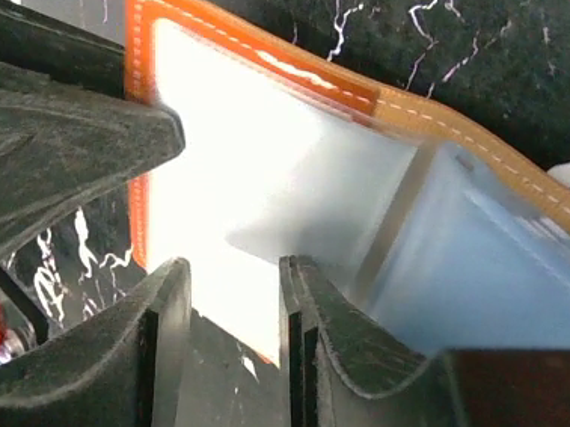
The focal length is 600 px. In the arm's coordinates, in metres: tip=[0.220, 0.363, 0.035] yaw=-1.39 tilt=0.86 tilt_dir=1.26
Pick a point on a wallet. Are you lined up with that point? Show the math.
Wallet: pixel (442, 233)
Spot straight below the gripper: (250, 256)
Error right in the image ≈ 0.049 m
Error up in the image ≈ 0.030 m
Image right, in the arm's axes = (cos(yaw), sin(yaw)) = (cos(-1.39), sin(-1.39)) = (0.180, -0.984)
Image up, in the arm's axes = (-sin(yaw), cos(yaw)) = (0.984, 0.180)
Move = error right · image right + error up · image up = 0.049 · (0.180, -0.984) + 0.030 · (0.984, 0.180) = (0.038, -0.043) m
New position = tip + move = (0.220, 0.363) + (0.038, -0.043) = (0.258, 0.320) m
Length of the move = √(0.038² + (-0.043)²) = 0.057 m
Lined up (within 0.02 m)? 0.057 ≥ 0.02, so no
